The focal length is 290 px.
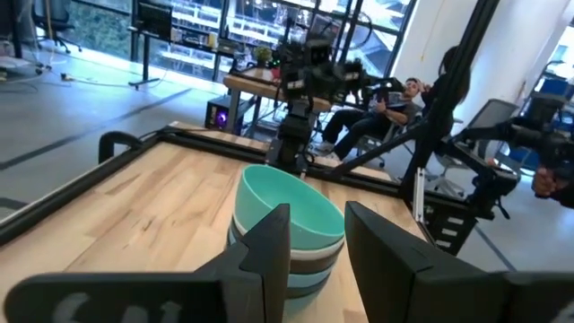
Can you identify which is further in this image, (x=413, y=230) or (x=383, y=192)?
(x=383, y=192)

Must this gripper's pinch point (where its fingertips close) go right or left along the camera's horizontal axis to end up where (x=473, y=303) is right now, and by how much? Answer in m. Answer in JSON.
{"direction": "right", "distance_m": 0.017}

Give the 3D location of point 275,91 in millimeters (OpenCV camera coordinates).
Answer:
(-98, -514, 2045)

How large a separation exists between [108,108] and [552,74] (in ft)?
18.418

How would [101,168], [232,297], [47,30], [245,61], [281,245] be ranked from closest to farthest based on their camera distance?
[232,297], [281,245], [101,168], [245,61], [47,30]

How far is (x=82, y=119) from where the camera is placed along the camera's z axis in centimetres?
286.3

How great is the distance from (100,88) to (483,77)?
5.271m

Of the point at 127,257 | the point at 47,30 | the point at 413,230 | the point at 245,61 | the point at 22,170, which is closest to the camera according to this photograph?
the point at 127,257

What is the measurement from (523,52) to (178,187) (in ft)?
15.897

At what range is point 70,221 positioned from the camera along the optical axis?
465 mm

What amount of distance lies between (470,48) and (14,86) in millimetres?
4342

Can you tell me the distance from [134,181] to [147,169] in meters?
0.065

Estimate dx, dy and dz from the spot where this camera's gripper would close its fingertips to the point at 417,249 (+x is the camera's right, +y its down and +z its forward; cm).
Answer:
(2.0, 0.1, -4.2)

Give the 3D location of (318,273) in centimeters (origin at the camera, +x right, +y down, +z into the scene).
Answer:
(3.4, 12.7, 33.7)

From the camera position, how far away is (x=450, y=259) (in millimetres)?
63

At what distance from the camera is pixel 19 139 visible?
88.84 inches

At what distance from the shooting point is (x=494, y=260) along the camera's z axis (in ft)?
7.585

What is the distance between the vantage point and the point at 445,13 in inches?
177.63

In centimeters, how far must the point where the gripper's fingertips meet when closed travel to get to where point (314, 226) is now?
31.9

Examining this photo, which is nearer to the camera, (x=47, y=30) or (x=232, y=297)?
(x=232, y=297)

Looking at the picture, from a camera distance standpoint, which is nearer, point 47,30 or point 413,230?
point 413,230

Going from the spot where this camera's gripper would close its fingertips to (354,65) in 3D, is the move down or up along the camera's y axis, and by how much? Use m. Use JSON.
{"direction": "up", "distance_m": 0.241}

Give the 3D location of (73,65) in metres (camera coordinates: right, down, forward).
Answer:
(-3.420, -1.571, 4.553)

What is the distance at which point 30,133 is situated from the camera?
2.397 metres

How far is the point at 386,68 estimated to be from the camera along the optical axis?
16.361 feet

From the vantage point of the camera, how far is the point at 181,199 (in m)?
0.593

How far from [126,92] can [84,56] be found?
6.273 feet
